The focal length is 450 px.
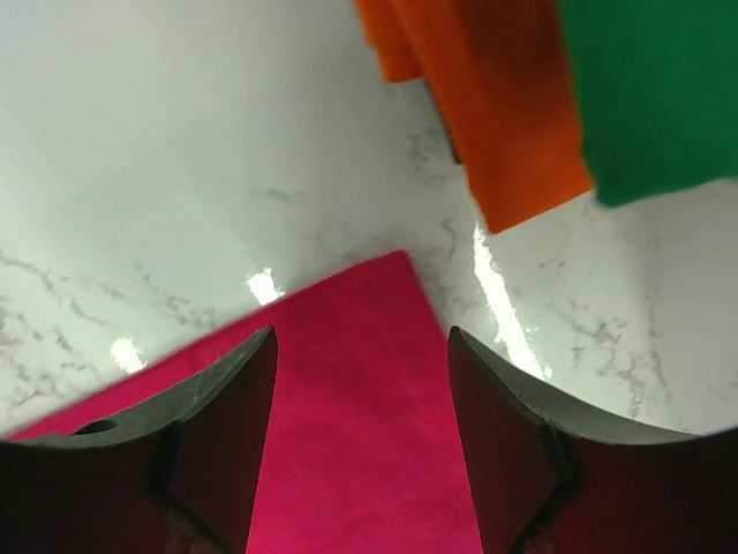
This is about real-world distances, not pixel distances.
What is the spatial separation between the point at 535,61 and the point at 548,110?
0.035 feet

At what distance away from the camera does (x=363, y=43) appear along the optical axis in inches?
5.49

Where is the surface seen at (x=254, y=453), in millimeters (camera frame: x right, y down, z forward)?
(-30, 47, 120)

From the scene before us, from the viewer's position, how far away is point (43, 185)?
157mm

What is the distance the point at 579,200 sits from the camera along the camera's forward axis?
150 millimetres

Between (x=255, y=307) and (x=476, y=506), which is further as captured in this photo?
(x=255, y=307)

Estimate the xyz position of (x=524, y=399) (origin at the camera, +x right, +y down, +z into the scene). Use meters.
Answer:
(0.031, 0.024, 0.088)

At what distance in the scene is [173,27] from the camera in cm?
14.0

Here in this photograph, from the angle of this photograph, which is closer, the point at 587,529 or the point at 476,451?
the point at 587,529

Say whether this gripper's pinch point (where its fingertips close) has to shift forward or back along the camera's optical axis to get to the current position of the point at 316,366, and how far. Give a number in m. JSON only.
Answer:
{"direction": "forward", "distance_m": 0.022}

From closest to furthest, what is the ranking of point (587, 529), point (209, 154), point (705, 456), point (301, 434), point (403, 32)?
point (705, 456), point (587, 529), point (403, 32), point (209, 154), point (301, 434)

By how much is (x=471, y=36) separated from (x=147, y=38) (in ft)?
0.357

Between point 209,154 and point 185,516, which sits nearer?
point 185,516

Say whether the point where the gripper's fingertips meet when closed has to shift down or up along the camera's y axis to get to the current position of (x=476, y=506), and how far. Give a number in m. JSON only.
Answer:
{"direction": "down", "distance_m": 0.038}

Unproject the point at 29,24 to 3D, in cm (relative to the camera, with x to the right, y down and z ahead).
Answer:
(-10.7, -8.0, 14.2)

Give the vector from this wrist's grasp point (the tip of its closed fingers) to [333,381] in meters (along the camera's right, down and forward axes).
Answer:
(-0.011, 0.019, 0.023)

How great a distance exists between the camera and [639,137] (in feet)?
0.199

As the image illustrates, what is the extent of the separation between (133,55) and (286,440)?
147mm

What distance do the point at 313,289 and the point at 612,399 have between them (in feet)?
0.398

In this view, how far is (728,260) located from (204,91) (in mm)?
186

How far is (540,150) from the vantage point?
10.3cm

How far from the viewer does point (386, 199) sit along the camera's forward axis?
15.3 cm

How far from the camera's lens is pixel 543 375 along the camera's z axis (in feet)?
0.556

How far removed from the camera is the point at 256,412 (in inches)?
4.81

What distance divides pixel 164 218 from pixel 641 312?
173mm

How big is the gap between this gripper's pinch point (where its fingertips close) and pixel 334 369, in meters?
0.028

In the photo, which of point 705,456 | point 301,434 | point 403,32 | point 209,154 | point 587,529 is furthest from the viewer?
point 301,434
